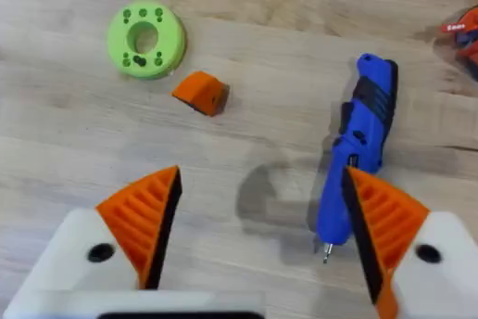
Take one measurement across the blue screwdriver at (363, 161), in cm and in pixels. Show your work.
Real size: about 5.3 cm
Opposite edges: (333, 154), (381, 166)
Size in pixels = sqrt((381 - 333)^2 + (166 - 154)^2) = 49 px
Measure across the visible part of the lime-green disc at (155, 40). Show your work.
Real size: about 9.0 cm
Opposite edges: (107, 40), (185, 40)
Size in pixels = 185 - 107 = 78 px
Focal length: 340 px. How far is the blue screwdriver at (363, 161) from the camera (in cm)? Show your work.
Depth = focal length * real size / size in pixels = 340 * 5.3 / 49 = 36.8 cm
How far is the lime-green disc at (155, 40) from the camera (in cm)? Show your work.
Depth = focal length * real size / size in pixels = 340 * 9.0 / 78 = 39.2 cm
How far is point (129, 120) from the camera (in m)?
0.409
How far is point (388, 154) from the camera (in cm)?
38.3
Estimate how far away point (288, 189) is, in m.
0.392
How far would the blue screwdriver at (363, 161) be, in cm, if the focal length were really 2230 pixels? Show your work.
Depth = focal length * real size / size in pixels = 2230 * 5.3 / 49 = 241.2 cm
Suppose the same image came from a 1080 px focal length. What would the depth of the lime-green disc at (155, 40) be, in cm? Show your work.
Depth = focal length * real size / size in pixels = 1080 * 9.0 / 78 = 124.6 cm
